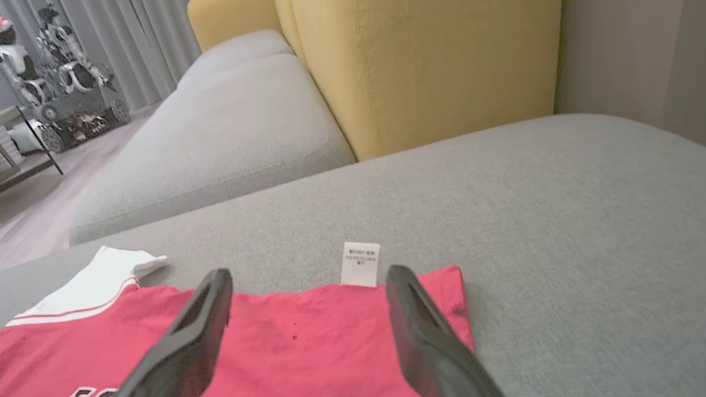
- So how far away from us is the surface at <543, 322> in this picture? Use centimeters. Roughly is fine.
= 24
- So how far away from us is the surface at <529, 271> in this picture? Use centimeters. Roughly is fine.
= 27
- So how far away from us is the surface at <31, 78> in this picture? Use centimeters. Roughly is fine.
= 292
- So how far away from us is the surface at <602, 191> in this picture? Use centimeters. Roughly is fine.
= 34
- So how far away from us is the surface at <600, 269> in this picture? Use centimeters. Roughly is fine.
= 26
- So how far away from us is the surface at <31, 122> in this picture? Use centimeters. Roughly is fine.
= 284
